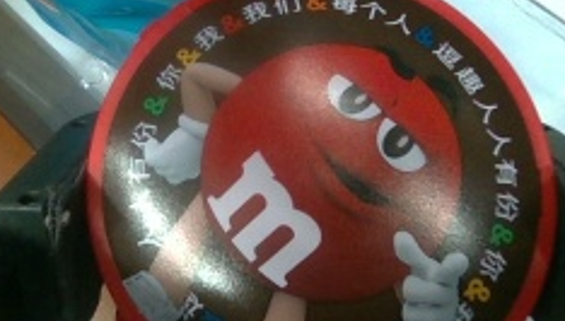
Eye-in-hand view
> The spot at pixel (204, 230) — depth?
0.075 m
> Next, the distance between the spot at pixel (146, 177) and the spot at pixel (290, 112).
0.023 m
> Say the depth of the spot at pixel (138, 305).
0.073 m
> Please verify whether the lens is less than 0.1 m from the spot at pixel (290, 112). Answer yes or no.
Yes
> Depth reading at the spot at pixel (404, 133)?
0.079 m
